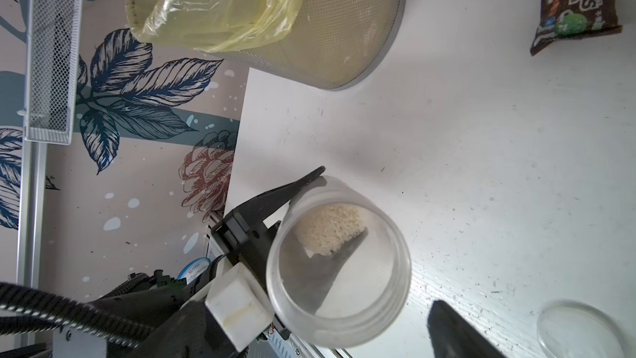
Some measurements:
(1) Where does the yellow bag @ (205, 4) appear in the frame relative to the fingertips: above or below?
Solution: Above.
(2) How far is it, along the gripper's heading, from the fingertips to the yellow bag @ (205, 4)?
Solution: 15.9 cm.
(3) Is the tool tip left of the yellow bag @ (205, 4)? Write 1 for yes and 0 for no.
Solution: 0
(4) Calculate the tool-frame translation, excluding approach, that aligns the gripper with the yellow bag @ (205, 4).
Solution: 8.7 cm to the left and 11.2 cm up.
